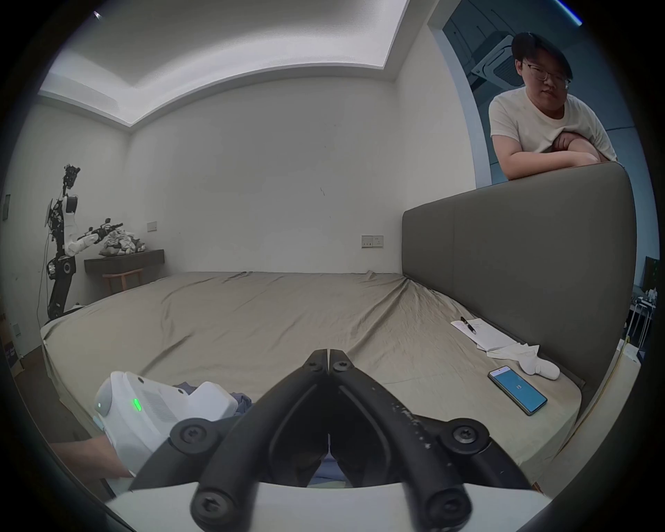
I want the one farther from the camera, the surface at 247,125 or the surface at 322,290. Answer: surface at 247,125
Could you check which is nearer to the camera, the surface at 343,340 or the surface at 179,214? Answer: surface at 343,340
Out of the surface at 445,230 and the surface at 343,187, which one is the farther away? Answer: surface at 343,187
